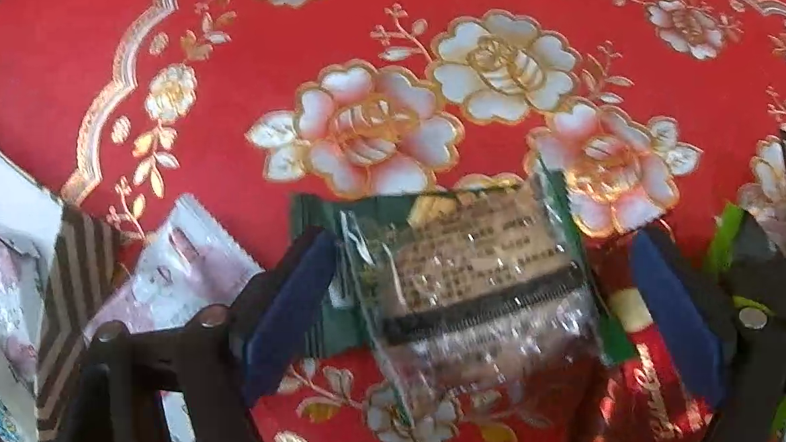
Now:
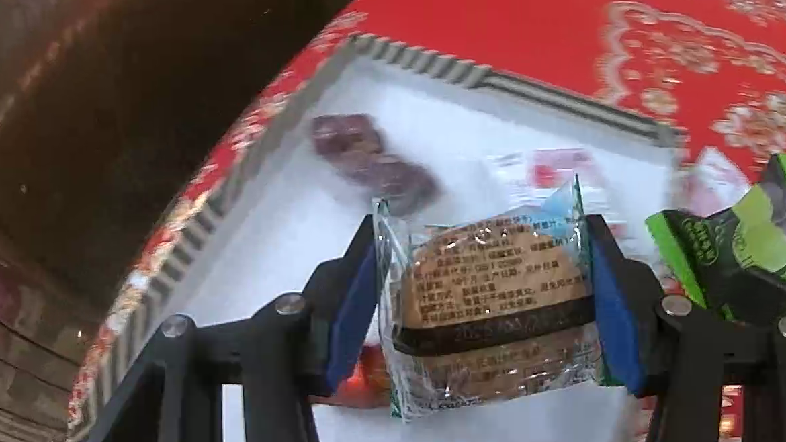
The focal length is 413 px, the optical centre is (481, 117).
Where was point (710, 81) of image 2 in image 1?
[303, 20]
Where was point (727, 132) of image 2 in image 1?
[276, 144]
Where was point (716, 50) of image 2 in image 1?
out of view
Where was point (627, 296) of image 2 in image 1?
on the gripper
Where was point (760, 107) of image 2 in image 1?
[411, 60]
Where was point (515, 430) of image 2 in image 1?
out of view
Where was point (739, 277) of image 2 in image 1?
on the gripper
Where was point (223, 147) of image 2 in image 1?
out of view
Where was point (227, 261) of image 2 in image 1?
out of view
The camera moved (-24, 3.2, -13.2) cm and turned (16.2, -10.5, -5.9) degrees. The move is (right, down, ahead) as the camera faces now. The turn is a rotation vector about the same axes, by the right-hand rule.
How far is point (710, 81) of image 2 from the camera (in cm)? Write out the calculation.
In image 1: (303, 20)
Lens distortion: too large to triangulate
Depth by eye ≈ 31.3 cm
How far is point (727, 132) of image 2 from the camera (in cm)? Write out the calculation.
In image 1: (276, 144)
Lens distortion: too large to triangulate
Depth by eye ≈ 27.6 cm
